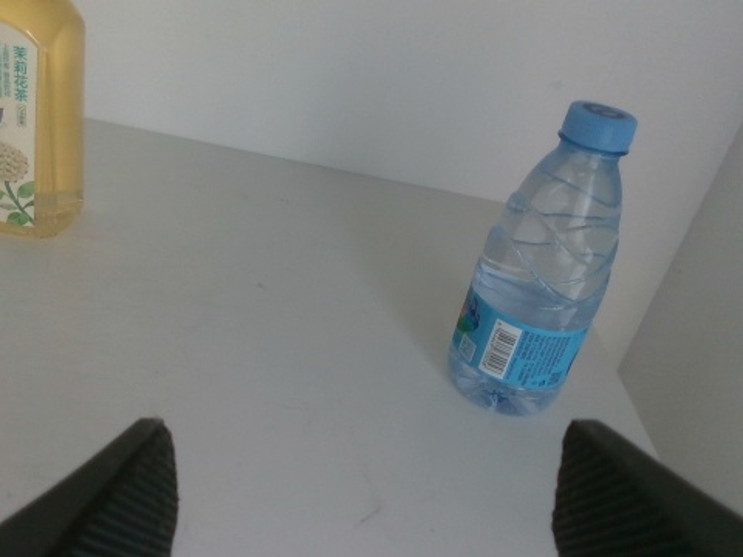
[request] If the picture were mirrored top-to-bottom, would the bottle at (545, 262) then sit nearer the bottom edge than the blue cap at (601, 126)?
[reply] no
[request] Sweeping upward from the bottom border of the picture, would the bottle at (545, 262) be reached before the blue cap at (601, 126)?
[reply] yes
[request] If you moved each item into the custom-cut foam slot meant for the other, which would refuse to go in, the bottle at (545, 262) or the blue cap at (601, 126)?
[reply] the bottle
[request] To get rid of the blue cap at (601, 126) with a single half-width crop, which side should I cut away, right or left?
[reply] right
